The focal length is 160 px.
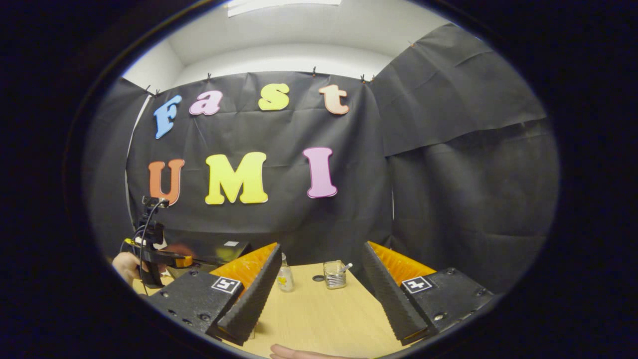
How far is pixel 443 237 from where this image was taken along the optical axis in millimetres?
522

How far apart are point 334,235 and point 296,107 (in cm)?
88.7

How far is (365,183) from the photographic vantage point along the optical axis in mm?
891

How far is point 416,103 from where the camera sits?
0.635 metres

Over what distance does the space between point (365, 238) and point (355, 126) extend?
2.516ft

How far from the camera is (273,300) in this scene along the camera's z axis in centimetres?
38.9

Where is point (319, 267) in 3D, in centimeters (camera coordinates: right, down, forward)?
(-0.7, 44.7, 65.6)

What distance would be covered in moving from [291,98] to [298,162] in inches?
19.58

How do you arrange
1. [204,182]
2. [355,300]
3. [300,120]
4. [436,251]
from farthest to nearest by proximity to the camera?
1. [300,120]
2. [204,182]
3. [436,251]
4. [355,300]

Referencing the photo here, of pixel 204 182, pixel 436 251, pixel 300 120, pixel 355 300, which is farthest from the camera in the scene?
pixel 300 120

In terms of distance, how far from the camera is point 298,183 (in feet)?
2.720

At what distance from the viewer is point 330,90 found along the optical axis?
0.933 m

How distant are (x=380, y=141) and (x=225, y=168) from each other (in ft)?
3.077

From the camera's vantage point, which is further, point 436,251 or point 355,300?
point 436,251

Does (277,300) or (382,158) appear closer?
(277,300)

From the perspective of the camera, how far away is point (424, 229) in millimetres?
638

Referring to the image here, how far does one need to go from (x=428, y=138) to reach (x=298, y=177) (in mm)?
703

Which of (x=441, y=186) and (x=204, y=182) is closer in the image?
(x=441, y=186)

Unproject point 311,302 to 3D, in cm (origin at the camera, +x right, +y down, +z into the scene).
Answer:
(-3.2, 45.4, 38.9)

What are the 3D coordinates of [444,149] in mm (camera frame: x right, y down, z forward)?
(544, -165, 530)

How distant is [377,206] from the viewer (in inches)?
34.48

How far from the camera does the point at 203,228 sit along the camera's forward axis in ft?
2.226

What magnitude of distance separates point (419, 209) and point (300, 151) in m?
0.717
